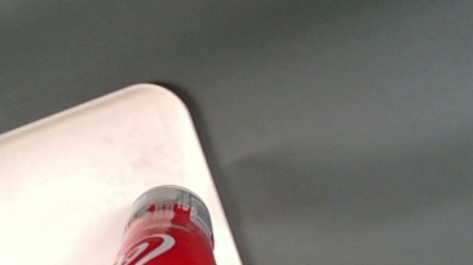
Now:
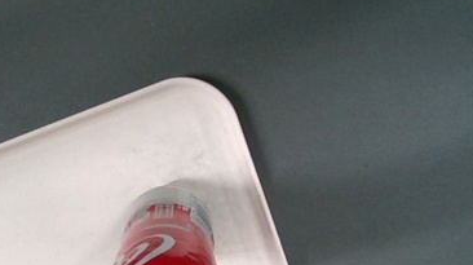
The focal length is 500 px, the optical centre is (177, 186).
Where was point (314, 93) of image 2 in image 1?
[252, 98]
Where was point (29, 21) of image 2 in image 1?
[25, 36]
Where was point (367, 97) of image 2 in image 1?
[294, 102]
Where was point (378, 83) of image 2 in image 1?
[302, 90]
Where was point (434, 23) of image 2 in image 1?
[346, 44]
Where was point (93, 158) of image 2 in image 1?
[76, 147]
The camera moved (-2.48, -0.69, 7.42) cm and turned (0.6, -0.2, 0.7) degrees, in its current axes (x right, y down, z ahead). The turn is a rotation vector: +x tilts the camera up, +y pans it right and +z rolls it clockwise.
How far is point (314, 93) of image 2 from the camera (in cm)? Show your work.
Same point in image 1: (252, 98)
Lens distortion: small
Without the rotation = (252, 98) rotated by (-0.6, 0.2, -0.7) degrees = (253, 102)
Parallax in x = 253 − 314 = -61 px
Pixels from centre = 253 − 177 = 76 px
Depth = (focal length × move right − pixels from centre × move ahead) ÷ parallax = (500 × (-2.48) − 76 × 7.42) ÷ (-61) = (-1240 − 563.92) ÷ (-61) = -1803.92 ÷ (-61) = 29.6 cm
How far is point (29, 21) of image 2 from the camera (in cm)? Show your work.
Same point in image 1: (25, 36)
Lens distortion: small
Without the rotation = (25, 36) rotated by (-0.6, 0.2, -0.7) degrees = (26, 44)
Parallax in y = 44 − 21 = 23 px
Pixels from centre = 44 − 186 = -142 px
Depth = (focal length × move down − pixels from centre × move ahead) ÷ parallax = (500 × (-0.69) − (-142) × 7.42) ÷ 23 = (-345 − (-1053.64)) ÷ 23 = 708.64 ÷ 23 = 30.8 cm
